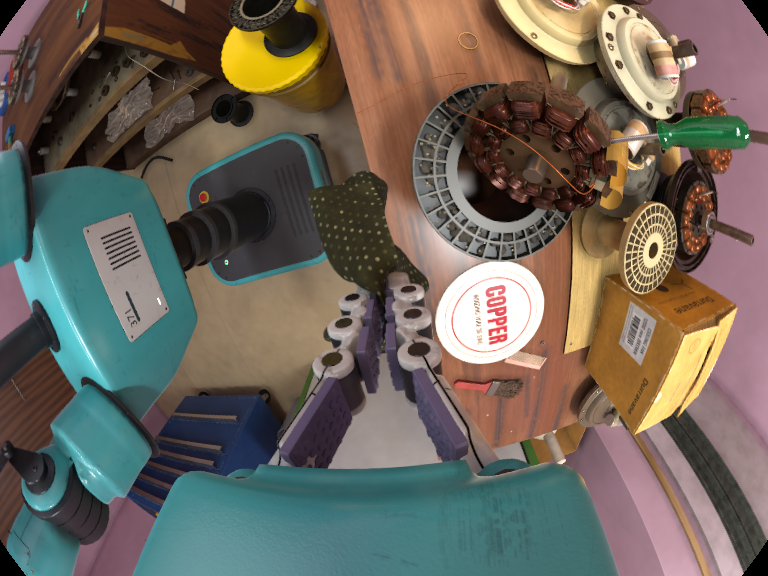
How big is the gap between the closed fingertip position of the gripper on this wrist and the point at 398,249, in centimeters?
6.4

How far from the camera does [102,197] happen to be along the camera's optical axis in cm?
24.0

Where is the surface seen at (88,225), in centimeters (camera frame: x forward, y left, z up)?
(21.3, 40.1, 8.5)

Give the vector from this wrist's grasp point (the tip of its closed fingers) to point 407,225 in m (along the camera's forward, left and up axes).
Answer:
(0.186, -0.029, 0.087)

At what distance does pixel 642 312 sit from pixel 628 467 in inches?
30.73

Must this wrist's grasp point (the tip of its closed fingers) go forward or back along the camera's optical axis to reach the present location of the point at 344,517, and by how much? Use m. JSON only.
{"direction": "back", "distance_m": 0.118}

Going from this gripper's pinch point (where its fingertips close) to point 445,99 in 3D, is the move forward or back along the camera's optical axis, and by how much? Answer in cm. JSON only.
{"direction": "forward", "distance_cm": 2.0}

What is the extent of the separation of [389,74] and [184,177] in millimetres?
1259

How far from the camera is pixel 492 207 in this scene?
0.28 meters

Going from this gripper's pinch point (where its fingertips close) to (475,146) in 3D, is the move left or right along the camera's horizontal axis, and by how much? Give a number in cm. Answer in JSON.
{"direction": "right", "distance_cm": 6.4}

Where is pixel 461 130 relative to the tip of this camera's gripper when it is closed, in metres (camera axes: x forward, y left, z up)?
(0.034, -0.059, 0.131)

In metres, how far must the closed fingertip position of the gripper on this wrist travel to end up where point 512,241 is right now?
0.14

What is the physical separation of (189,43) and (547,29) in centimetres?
90.7

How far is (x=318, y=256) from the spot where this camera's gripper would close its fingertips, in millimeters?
812

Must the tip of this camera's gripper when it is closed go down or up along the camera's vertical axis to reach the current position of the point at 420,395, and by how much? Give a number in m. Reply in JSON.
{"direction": "down", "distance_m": 0.022}

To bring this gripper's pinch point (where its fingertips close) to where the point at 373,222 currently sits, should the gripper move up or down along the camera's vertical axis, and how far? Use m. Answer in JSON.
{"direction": "up", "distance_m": 0.045}

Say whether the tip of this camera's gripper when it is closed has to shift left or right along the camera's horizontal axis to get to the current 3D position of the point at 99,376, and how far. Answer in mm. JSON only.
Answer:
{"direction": "left", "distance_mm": 368}

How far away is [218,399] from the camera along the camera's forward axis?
1.38m

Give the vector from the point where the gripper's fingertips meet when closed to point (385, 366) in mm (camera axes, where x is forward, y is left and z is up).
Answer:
(1086, -6, -351)

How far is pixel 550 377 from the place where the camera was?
17.15 inches
